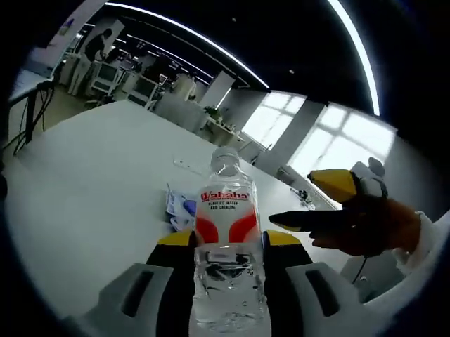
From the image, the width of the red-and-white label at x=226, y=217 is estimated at 4 cm.
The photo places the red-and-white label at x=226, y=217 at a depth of 10 cm.
